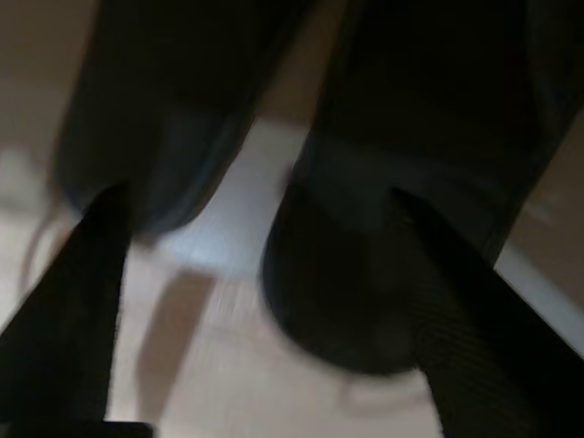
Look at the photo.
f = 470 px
Tell me the distance from the viewpoint to pixel (423, 132).
Answer: About 198 mm.
Tell me the distance from the viewpoint to pixel (568, 198).
Answer: About 203 mm.
Tell me the distance from the viewpoint to pixel (392, 420).
Answer: About 289 mm.
Tell me the distance from the viewpoint to pixel (415, 427).
Answer: About 288 mm.
Tell me the distance from the viewpoint to pixel (376, 176).
Answer: About 200 mm.
Tell me the distance from the viewpoint to pixel (470, 194).
Answer: About 200 mm.
